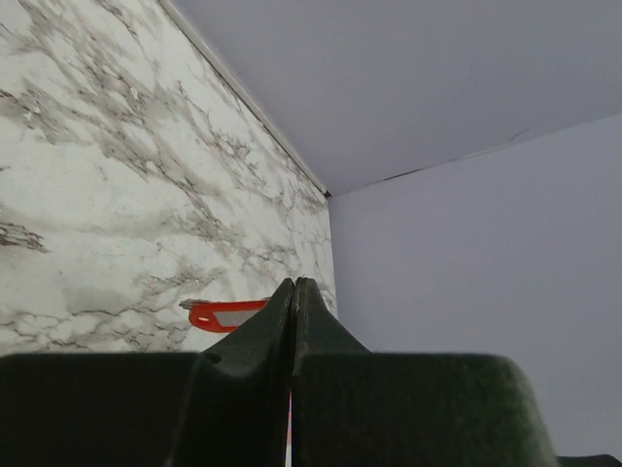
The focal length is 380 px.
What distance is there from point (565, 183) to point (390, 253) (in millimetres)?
350

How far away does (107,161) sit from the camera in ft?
1.041

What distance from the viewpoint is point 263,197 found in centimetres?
57.0

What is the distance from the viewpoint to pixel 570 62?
1.962ft

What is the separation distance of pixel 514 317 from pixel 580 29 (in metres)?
0.454

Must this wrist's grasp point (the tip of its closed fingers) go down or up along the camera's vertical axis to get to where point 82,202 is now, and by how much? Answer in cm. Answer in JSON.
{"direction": "up", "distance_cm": 4.6}

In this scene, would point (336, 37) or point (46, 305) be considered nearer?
point (46, 305)

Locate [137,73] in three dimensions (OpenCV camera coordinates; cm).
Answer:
(-17.6, -16.4, 37.5)

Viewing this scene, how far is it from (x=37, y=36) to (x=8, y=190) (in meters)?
0.129

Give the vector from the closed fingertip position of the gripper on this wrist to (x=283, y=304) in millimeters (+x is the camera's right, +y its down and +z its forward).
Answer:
(-2, 1, -37)

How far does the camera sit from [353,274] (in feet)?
2.671

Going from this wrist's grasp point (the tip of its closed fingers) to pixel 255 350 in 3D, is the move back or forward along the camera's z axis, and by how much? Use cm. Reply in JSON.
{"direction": "back", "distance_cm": 7.1}

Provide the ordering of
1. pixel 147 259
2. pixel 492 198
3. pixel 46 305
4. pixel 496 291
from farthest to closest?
pixel 492 198 → pixel 496 291 → pixel 147 259 → pixel 46 305

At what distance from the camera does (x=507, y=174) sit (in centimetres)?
75.6

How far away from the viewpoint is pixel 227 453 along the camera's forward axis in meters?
0.045

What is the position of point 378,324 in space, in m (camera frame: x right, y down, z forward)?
(0.126, 0.169, 0.750)

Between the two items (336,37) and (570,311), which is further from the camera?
(570,311)

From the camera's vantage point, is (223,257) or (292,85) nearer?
(223,257)

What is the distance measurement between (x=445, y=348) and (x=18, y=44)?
0.696m

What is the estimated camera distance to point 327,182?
865mm

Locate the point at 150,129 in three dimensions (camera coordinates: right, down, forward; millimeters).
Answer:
(-163, -107, 374)

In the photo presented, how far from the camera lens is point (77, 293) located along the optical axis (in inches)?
10.50

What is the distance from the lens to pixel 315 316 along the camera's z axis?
0.331 feet

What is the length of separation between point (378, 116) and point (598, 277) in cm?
46.1

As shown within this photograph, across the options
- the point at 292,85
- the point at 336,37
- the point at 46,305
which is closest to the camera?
the point at 46,305

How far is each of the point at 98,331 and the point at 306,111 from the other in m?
0.509

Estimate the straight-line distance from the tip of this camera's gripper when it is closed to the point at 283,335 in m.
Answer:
0.058
